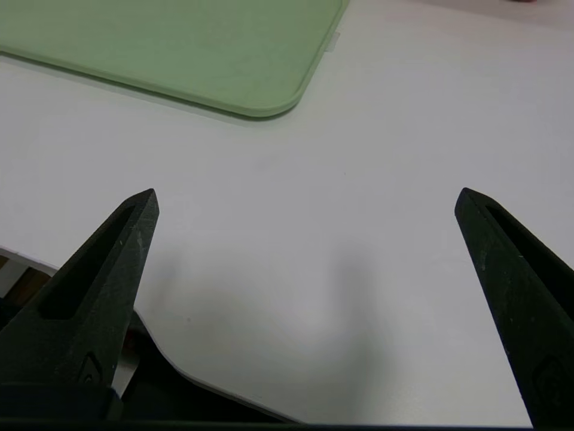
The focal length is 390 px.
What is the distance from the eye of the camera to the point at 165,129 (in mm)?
270

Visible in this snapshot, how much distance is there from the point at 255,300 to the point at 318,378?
49mm

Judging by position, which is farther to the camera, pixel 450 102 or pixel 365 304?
pixel 450 102

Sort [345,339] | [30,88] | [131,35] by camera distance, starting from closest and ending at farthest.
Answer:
[345,339], [30,88], [131,35]

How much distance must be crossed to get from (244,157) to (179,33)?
0.508 ft

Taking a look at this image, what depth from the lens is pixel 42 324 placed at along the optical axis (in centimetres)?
6.9

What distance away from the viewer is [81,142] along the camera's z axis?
10.24 inches

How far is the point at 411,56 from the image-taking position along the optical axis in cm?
33.4

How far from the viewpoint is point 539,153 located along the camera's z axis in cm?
27.5

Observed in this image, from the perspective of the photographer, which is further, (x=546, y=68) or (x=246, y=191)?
(x=546, y=68)

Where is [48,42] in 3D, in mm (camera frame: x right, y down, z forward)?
(-201, -146, 318)

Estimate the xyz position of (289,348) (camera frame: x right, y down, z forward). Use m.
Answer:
(0.001, 0.065, 0.189)

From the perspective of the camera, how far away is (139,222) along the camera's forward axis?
0.103m

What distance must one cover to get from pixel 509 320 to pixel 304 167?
0.588 ft

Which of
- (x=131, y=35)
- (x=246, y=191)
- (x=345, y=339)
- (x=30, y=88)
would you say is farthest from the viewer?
(x=131, y=35)

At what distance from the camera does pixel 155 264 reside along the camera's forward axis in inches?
8.32

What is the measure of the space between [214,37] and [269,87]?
8.1 cm

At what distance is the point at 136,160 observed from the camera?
0.253 meters

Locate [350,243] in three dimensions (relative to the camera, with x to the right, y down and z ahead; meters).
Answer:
(0.036, 0.016, 0.225)

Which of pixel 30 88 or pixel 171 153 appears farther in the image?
pixel 30 88

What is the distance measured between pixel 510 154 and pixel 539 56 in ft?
0.440

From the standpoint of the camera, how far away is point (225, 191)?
0.242 metres

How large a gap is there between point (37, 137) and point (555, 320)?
0.300 metres
